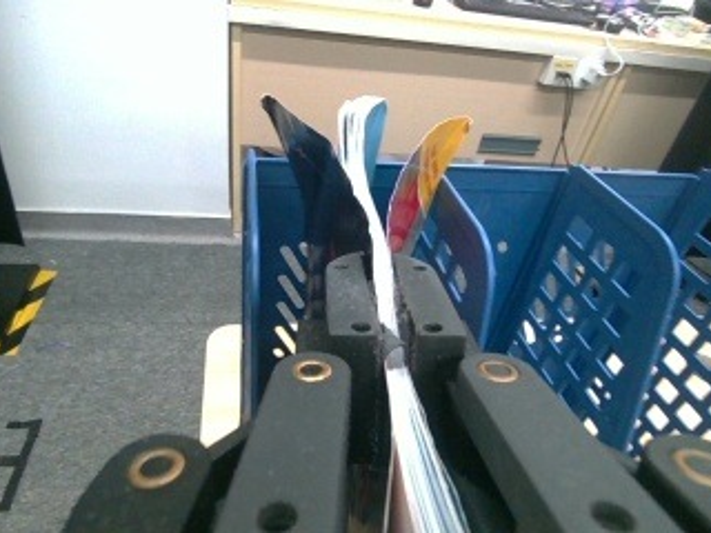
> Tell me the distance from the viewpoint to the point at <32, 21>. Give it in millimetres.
1162 mm
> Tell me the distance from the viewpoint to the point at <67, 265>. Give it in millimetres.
1404 mm
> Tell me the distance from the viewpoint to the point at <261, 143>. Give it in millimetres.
1508 mm
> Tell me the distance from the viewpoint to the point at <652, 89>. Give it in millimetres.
1631 mm
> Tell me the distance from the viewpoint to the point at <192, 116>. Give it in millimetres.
1385 mm
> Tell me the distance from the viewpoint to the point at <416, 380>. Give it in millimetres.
82 mm
